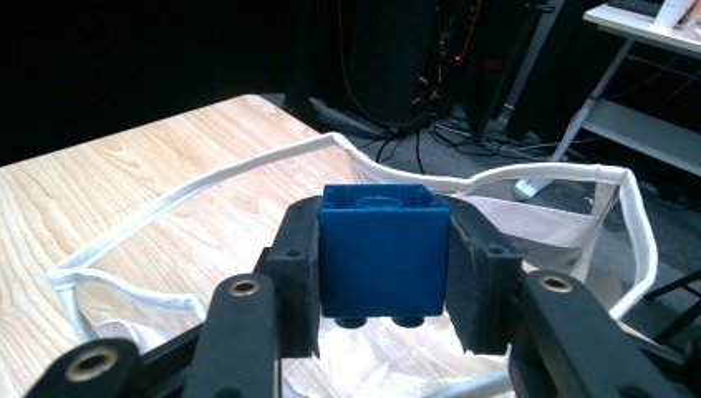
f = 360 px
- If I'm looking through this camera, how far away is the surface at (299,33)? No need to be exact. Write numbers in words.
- One hundred forty-seven centimetres
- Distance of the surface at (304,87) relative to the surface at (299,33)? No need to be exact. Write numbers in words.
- Twenty-five centimetres
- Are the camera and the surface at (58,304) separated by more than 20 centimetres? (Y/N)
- Y
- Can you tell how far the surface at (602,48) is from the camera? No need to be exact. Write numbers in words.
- One hundred fifty-nine centimetres
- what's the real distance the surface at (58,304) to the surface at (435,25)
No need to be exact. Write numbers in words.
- One hundred eighty-four centimetres
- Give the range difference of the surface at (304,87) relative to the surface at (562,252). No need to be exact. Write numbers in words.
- One hundred forty-two centimetres
